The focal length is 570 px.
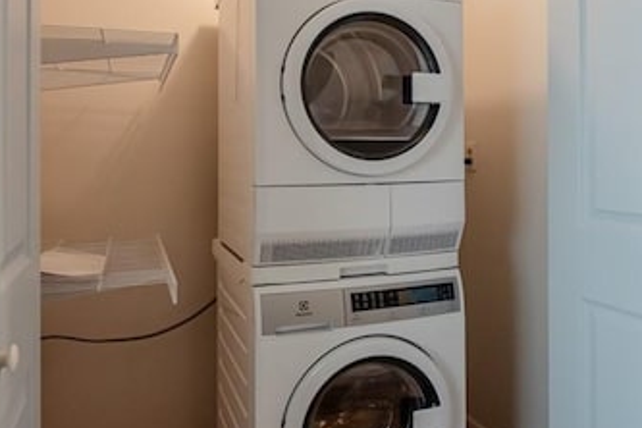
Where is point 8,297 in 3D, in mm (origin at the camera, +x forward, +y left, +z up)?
(1019, 521, -139)

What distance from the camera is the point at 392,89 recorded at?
1.66 metres

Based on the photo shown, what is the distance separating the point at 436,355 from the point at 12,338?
1.09 meters

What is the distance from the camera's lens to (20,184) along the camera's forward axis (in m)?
1.13

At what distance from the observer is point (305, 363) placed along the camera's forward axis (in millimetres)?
1569

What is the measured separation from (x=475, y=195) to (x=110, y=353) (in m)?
1.64

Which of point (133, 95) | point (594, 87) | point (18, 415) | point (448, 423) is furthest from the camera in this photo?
point (133, 95)

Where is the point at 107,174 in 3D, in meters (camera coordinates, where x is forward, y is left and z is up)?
(2.24, 0.80, 0.15)

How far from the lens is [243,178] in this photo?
167 cm

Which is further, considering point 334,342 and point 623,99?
point 334,342

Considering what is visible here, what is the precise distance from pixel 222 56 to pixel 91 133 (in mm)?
591

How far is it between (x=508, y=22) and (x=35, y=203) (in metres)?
1.85

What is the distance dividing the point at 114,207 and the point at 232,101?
713 mm

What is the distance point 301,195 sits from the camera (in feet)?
5.09

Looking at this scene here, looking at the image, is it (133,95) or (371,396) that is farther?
(133,95)

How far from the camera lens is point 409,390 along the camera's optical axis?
5.62ft

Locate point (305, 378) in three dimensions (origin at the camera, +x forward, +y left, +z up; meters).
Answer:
(1.56, 0.04, -0.44)

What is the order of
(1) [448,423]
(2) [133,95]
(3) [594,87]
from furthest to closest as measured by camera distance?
1. (2) [133,95]
2. (1) [448,423]
3. (3) [594,87]

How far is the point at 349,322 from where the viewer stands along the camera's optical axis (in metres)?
1.60

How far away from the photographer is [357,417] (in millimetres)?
1744

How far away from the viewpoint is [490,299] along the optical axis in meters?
2.46

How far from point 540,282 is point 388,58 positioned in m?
1.06

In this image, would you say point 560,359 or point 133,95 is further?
point 133,95
